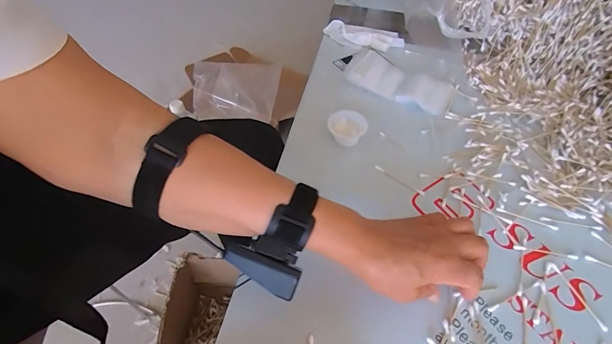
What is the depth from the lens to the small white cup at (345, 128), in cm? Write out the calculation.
Opposite edges: (327, 128), (368, 128)
Real span across the line of sight: about 5.7 cm
Span in the image = 368 - 327 = 41 px
Focal length: about 350 px
Distance from the camera = focal length * real span / span in the image = 350 * 5.7 / 41 = 48.7 cm
